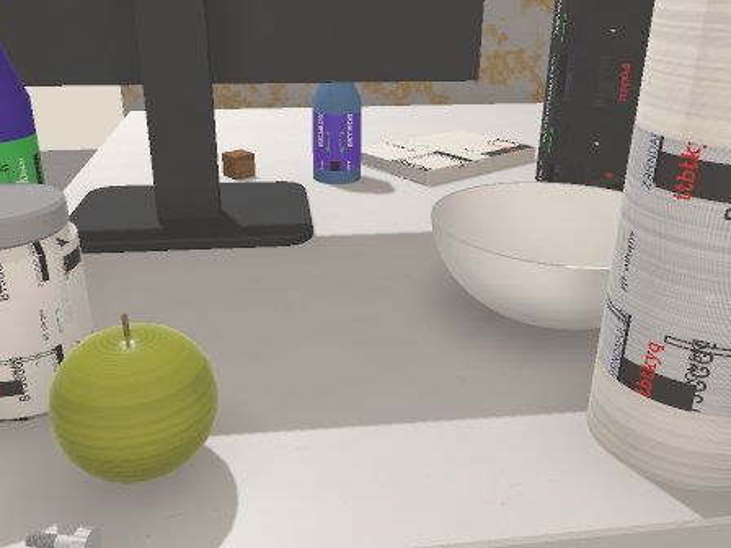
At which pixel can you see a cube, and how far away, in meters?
[239, 163], 0.775 meters

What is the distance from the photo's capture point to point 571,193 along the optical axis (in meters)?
0.546

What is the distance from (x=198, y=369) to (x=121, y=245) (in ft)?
0.988

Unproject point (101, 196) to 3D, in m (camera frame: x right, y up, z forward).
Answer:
(-0.260, 0.076, 0.685)

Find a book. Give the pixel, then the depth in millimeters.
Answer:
(444, 157), 817 millimeters

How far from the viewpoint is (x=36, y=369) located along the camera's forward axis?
347mm

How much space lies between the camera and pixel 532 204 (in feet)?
1.813

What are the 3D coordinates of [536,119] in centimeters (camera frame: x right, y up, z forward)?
(26.9, 24.4, 111.4)

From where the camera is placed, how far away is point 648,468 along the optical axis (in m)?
0.327

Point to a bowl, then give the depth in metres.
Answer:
[532, 235], 0.551 metres

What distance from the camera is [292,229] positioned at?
0.604 metres

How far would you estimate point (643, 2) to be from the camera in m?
0.665

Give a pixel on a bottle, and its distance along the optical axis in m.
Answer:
(336, 132), 0.745 m

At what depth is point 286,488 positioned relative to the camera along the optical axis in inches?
12.46

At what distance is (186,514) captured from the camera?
30.0 cm
